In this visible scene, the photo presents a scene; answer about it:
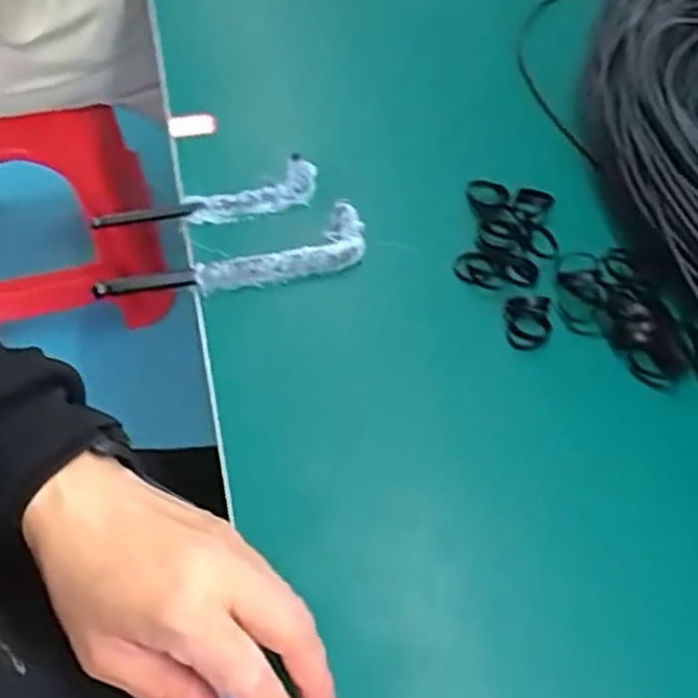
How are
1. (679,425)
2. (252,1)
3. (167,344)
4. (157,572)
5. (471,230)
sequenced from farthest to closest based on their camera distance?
(167,344)
(252,1)
(471,230)
(679,425)
(157,572)

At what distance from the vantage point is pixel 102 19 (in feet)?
2.969

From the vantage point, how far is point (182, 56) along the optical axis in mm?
916

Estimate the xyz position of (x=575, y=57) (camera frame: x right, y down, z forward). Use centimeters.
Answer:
(20.3, -26.2, 65.6)

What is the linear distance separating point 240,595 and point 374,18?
732mm

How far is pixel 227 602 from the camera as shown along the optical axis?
293 millimetres

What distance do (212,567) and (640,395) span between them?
0.289m

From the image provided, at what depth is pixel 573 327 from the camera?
478 millimetres

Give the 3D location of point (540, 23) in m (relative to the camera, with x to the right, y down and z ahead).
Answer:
(0.193, -0.330, 0.734)

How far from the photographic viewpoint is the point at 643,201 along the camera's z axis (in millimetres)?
487

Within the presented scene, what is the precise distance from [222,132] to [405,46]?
27.8cm

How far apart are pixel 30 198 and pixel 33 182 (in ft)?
0.115

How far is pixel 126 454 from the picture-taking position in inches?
13.52

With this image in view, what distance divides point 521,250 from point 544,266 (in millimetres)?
19

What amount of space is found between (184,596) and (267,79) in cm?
77.7

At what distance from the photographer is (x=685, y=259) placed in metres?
0.475

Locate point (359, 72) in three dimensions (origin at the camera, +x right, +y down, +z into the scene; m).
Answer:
(0.013, -0.339, 0.883)

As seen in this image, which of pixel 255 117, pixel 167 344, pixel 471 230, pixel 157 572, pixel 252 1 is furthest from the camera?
pixel 167 344

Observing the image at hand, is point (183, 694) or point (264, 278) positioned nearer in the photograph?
point (183, 694)

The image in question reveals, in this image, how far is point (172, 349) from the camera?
4.110 ft

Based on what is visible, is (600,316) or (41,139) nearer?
(600,316)

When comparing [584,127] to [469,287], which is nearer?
[469,287]

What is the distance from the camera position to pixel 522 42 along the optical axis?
71.6 centimetres
